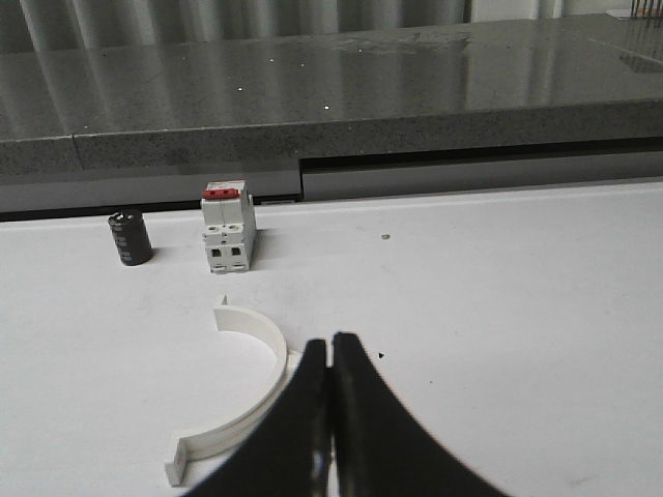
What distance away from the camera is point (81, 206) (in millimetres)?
587

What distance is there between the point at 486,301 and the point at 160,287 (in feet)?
0.93

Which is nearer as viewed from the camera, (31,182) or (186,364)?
(186,364)

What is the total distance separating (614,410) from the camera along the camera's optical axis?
0.31 m

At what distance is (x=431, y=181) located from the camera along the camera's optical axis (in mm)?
596

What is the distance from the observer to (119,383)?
0.36 m

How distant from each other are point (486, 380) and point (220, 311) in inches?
7.79

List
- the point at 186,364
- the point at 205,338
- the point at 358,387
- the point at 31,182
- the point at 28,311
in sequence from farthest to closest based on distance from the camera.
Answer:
the point at 31,182 → the point at 28,311 → the point at 205,338 → the point at 186,364 → the point at 358,387

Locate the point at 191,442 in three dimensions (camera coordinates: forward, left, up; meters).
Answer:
(0.293, 0.078, -0.118)

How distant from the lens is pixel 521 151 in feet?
1.94

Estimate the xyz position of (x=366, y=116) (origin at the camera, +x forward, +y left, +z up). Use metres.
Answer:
(0.529, -0.039, 0.125)

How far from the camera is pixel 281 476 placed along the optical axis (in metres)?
0.07

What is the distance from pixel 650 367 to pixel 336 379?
0.33m

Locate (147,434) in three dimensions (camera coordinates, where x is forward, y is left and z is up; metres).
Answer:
(0.319, 0.112, -0.123)

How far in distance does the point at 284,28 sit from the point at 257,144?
0.62 metres

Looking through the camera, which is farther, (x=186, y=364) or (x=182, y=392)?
(x=186, y=364)

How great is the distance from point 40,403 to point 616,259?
467 millimetres

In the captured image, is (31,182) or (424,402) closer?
(424,402)

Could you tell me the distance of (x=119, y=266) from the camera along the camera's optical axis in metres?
0.49

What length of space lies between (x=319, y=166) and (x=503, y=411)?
35.8 centimetres

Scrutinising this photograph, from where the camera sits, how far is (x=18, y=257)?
52.0 cm

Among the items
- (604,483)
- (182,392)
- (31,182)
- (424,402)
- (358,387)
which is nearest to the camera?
(358,387)

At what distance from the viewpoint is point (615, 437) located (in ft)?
0.97
